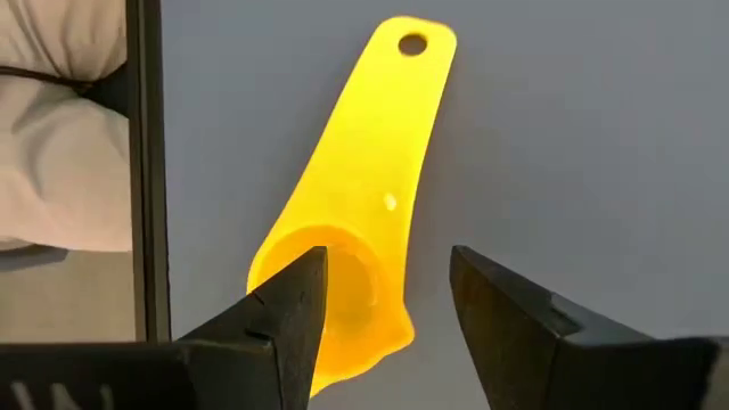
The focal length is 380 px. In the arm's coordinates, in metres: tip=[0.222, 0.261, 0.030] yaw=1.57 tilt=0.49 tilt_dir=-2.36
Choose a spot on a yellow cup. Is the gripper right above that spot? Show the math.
Yellow cup: at (354, 229)
Where the gripper would land: (399, 267)
Error right in the image ~ -0.009 m
Error up in the image ~ 0.011 m
Image right, in the arm's axes = (cos(yaw), sin(yaw)) = (cos(1.57), sin(1.57)) = (0.001, 1.000)
Image up, in the arm's axes = (-sin(yaw), cos(yaw)) = (-1.000, 0.001)
Move = error right * image right + error up * image up = -0.009 * (0.001, 1.000) + 0.011 * (-1.000, 0.001) = (-0.011, -0.009) m
New position = tip + move = (0.222, 0.261) + (-0.011, -0.009) = (0.211, 0.252) m
Distance to move = sqrt((-0.011)**2 + (-0.009)**2) = 0.014 m
Lined up (within 0.02 m)? 0.014 < 0.02, so yes
